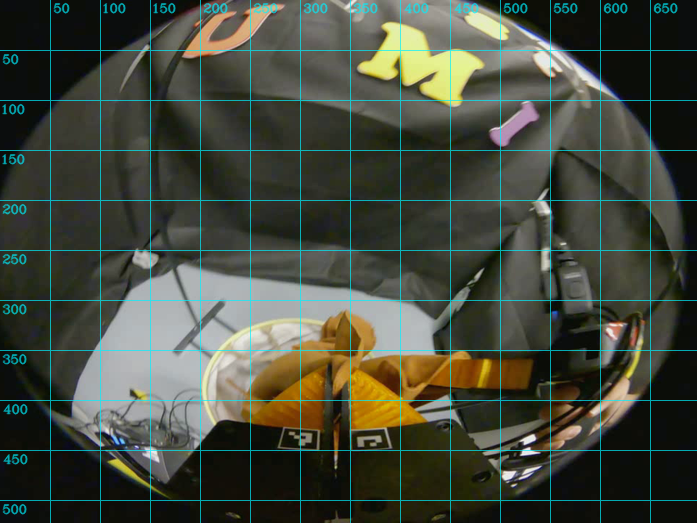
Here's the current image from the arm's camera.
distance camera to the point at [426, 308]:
119 cm.
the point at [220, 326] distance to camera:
79 cm.
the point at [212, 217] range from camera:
74 cm.
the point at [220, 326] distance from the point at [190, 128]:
82 cm.
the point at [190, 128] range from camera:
46 cm.
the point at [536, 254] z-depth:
70 cm.
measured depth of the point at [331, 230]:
85 cm.
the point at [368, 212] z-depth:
80 cm.
